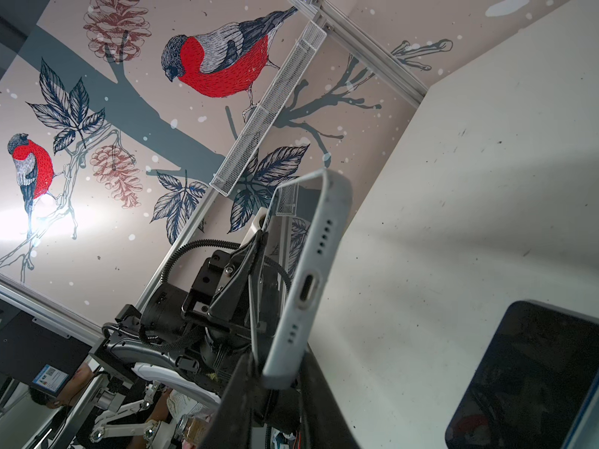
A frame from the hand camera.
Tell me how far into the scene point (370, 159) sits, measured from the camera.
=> Depth: 78.1 centimetres.
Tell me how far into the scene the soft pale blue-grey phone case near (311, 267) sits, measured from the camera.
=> Depth: 8.0 centimetres.
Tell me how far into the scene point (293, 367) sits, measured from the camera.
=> Depth: 8.2 centimetres.
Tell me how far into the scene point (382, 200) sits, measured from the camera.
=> Depth: 61.7 centimetres.
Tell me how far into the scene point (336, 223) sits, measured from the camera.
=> Depth: 8.0 centimetres.
